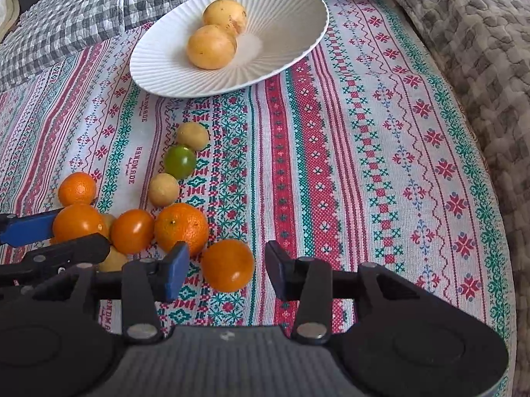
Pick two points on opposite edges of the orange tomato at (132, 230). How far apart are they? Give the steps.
Real span ≈ 3.3 cm
Edges: (132, 209), (132, 254)
Apparent span = 254 − 209 = 45 px
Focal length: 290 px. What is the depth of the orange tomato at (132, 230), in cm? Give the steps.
Distance = focal length × real span / apparent span = 290 × 3.3 / 45 = 21.3 cm
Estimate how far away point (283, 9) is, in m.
0.27
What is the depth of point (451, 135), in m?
0.17
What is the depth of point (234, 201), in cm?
21.0
